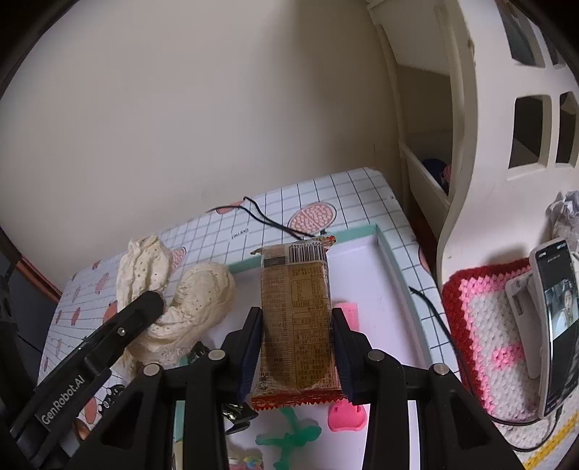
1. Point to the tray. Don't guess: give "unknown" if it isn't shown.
(391, 260)
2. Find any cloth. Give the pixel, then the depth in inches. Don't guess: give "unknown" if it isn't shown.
(188, 307), 5.2 inches
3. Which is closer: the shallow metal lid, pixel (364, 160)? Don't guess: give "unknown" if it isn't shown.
unknown
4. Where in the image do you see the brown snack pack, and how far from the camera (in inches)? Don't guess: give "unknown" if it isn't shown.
(297, 310), 4.3 inches
